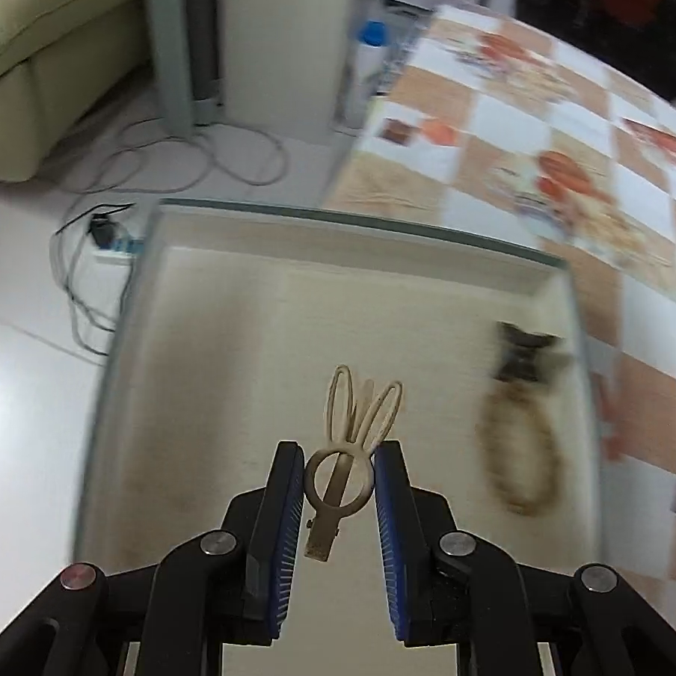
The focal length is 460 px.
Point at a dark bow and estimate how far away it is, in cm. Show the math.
Position in the image: (520, 354)
Edge pixels: (525, 381), (528, 333)
Span in pixels = √((528 - 525)² + (381 - 333)²) = 48 px
True span ≈ 2.5 cm
Depth = focal length × true span / span in pixels = 460 × 2.5 / 48 = 24.0 cm
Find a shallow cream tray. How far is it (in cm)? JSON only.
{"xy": [201, 349], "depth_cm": 20.5}
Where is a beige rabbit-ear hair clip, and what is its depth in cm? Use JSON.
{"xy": [347, 446], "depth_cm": 12.8}
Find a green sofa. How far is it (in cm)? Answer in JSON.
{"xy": [7, 21], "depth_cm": 42.4}
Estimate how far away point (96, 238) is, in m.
0.799
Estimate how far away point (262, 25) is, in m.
0.777
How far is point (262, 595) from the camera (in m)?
0.070
